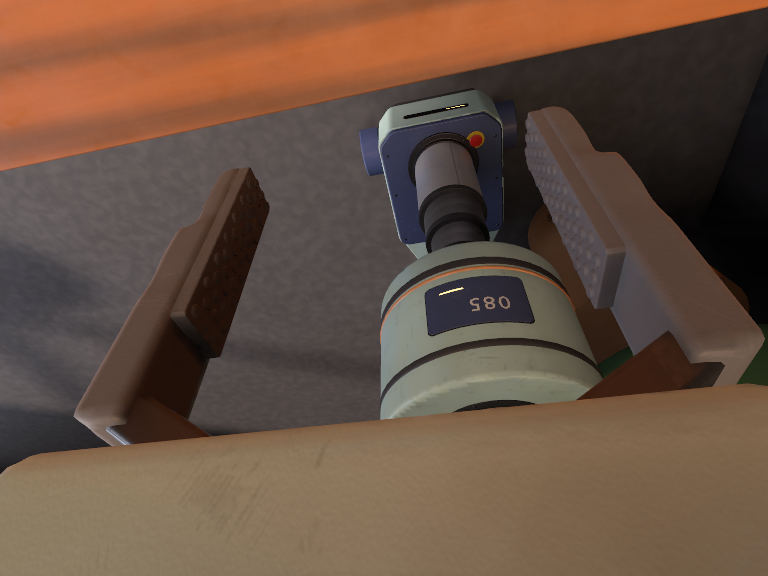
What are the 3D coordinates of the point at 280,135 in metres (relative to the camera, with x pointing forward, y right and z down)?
(1.397, -0.336, -0.495)

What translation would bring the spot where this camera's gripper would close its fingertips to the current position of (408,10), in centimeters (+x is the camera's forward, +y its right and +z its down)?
(17.9, 1.6, -16.2)

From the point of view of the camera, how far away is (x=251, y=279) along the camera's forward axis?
185.3cm

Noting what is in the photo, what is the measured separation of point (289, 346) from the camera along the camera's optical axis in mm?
2184

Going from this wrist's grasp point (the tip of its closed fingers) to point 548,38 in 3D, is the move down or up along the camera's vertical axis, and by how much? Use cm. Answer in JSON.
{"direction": "up", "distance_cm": 14.9}

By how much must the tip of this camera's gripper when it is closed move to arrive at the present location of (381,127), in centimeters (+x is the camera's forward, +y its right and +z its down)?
(109.7, -0.8, -42.0)

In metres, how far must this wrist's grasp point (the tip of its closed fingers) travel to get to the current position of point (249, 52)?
0.27

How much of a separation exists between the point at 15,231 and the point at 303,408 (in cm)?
163.9

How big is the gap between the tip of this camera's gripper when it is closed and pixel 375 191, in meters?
1.45

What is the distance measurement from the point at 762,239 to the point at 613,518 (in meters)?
1.76

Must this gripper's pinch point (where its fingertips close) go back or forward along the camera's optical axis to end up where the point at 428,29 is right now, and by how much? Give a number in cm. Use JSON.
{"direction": "forward", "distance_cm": 18.8}

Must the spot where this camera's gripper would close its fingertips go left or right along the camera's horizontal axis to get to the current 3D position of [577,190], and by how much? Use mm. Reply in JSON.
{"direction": "right", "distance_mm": 39}

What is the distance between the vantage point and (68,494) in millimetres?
45

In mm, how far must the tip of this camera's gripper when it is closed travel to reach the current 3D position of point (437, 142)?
1077

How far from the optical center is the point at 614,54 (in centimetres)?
122.5

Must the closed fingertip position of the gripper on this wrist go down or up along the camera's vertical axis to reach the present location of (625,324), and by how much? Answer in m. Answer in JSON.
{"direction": "down", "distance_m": 0.044}

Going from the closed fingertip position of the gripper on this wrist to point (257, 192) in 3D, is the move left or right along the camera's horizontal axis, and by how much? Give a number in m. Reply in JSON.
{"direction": "left", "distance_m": 0.040}

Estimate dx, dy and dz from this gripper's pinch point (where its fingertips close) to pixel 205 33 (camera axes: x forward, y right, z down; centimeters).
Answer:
(19.0, -13.4, -15.2)

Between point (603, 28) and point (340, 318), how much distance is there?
5.856 ft

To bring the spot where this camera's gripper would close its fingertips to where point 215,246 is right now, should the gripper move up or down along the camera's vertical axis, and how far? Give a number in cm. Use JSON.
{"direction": "down", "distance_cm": 2.7}
